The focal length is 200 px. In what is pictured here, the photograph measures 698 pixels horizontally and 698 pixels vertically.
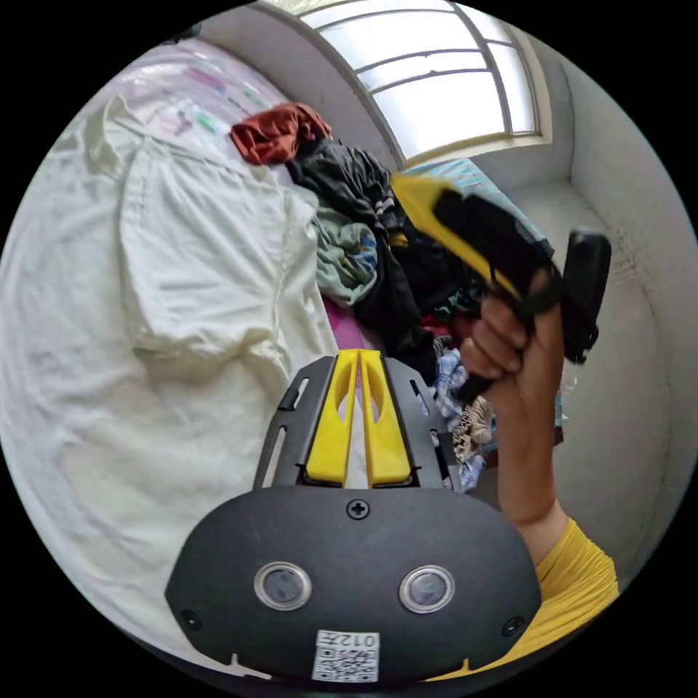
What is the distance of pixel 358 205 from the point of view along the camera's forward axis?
0.467m

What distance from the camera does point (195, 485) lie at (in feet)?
0.323

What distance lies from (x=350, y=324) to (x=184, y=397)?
0.372 m

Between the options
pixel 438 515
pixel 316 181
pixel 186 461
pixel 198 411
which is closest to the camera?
pixel 438 515

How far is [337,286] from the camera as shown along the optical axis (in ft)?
1.275

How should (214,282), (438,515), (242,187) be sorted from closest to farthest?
(438,515)
(214,282)
(242,187)

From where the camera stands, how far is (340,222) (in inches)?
18.90

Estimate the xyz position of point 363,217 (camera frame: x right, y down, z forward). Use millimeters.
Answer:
(37, -371, 482)

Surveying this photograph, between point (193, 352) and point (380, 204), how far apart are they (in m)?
0.727

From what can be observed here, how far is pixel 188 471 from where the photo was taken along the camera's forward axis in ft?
0.326

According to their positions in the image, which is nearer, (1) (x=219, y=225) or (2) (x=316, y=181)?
(1) (x=219, y=225)

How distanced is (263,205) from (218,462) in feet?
1.075

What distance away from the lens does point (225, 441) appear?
5.24 inches

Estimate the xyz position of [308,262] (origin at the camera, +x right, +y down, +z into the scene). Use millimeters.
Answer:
(-64, -141, 292)

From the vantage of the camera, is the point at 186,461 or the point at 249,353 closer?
the point at 186,461

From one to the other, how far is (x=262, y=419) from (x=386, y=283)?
1.479ft

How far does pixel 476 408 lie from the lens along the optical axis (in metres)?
0.630

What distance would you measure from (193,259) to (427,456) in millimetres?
235

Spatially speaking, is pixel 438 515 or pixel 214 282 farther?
pixel 214 282

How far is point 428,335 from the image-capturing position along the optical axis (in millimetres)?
647

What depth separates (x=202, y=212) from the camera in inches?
6.30

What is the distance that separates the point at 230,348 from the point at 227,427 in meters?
0.068

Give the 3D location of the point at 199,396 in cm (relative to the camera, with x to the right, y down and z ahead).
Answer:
(-11.5, 3.2, 13.0)
